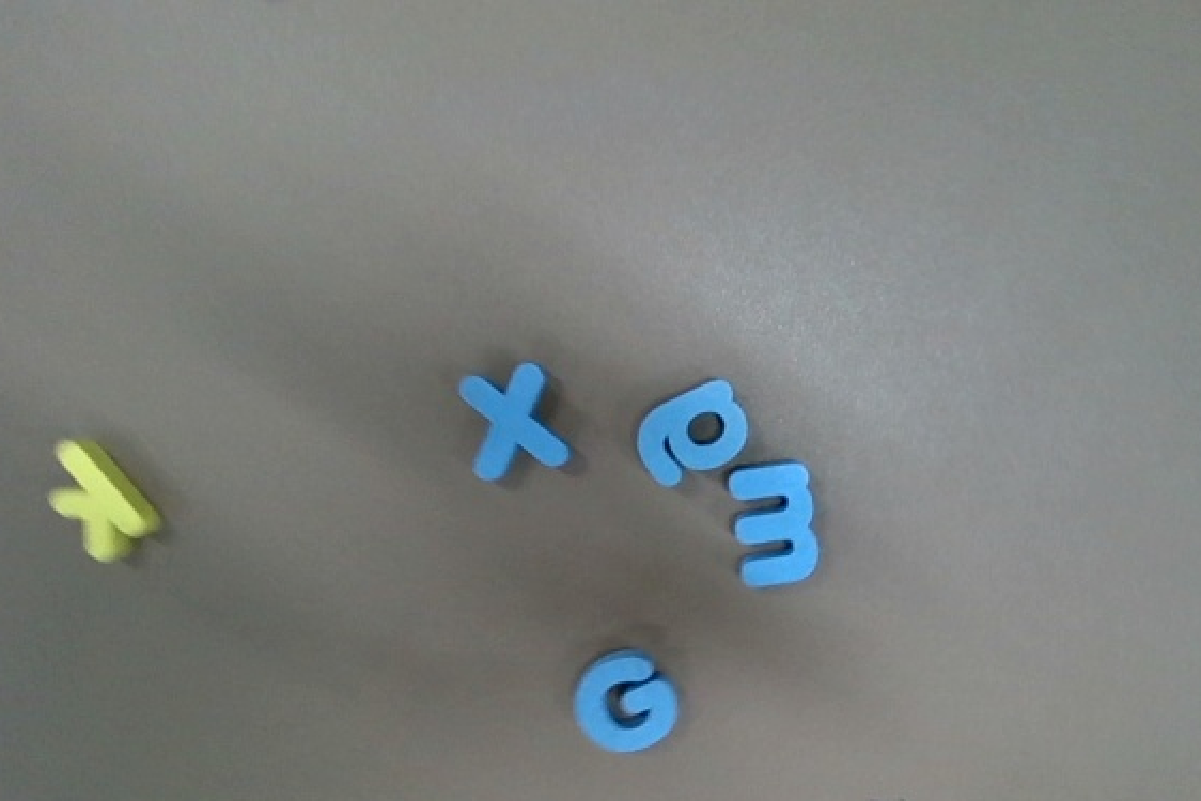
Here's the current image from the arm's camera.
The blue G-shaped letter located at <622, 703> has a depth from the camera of 265 mm.
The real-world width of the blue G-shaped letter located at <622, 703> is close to 30 mm.
